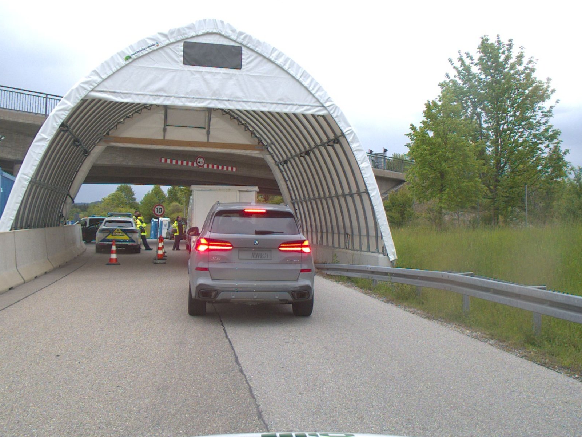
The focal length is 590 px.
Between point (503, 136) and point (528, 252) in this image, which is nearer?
point (528, 252)

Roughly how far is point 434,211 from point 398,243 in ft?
45.8

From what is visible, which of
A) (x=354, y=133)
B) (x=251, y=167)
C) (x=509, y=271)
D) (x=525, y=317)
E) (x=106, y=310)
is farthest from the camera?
(x=251, y=167)

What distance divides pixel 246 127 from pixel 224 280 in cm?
1840

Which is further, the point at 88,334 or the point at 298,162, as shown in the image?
the point at 298,162

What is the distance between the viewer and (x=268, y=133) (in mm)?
24687

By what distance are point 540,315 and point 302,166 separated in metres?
16.1

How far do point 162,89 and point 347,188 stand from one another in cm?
705

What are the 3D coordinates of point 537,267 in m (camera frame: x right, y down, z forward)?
(4.75, 0.90, 11.47)

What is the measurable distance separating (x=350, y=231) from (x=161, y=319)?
40.4 ft

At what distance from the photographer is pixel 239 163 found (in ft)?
136

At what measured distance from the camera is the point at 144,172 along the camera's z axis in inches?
1656

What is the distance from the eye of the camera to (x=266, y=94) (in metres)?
16.3

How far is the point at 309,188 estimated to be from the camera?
23972mm

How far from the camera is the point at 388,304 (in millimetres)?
10904

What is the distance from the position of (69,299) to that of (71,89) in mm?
6406

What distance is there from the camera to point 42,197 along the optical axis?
18.8 meters

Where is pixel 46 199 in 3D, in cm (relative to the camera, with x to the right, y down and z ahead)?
(-822, -60, 1952)

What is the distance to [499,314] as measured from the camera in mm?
9538

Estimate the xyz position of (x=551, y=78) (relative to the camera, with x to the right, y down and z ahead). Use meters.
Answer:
(13.82, -7.04, 31.46)

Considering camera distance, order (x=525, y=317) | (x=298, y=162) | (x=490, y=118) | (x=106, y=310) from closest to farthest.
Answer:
(x=525, y=317), (x=106, y=310), (x=298, y=162), (x=490, y=118)

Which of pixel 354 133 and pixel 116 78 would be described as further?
pixel 354 133

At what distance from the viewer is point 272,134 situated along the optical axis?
24257mm
